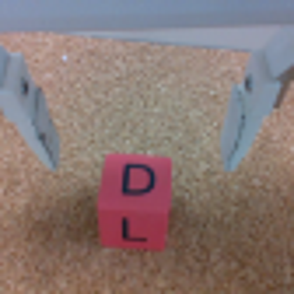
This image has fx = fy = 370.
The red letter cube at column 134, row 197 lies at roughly 7 inches from the camera.
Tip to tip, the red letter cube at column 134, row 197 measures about 2 inches.
